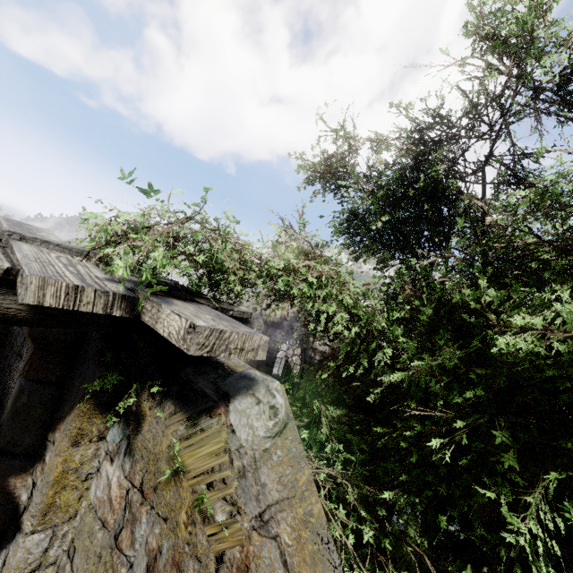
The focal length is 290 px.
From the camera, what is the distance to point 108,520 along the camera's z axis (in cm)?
247

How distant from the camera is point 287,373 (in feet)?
55.1

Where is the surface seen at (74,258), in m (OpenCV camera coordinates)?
(-1.80, -0.24, 2.43)

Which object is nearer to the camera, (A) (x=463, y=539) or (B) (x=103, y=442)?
(B) (x=103, y=442)

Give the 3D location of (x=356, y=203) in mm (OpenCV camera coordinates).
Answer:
(1547, -1822, 6305)

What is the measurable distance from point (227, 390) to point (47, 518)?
2107 mm

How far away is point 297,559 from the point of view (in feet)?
5.66

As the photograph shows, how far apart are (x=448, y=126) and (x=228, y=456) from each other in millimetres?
5236

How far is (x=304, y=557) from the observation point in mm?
1771

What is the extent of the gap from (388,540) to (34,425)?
11.7ft

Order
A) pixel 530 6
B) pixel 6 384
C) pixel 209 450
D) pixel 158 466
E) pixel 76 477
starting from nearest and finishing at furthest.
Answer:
pixel 209 450 → pixel 158 466 → pixel 76 477 → pixel 530 6 → pixel 6 384

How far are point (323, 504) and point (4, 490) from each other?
2.94 metres

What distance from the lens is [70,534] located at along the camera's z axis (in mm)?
2668

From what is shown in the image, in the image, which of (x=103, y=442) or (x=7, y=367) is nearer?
(x=103, y=442)

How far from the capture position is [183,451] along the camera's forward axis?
213cm

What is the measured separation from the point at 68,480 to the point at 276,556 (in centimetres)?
197

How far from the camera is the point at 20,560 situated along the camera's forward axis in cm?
235

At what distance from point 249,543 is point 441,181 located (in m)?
4.79

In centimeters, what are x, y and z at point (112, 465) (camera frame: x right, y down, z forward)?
(-162, 166, 266)

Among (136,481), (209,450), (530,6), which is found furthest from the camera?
(530,6)

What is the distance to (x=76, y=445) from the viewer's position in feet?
8.22

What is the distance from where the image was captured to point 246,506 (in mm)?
1795

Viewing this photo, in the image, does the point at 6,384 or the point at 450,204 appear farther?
the point at 6,384
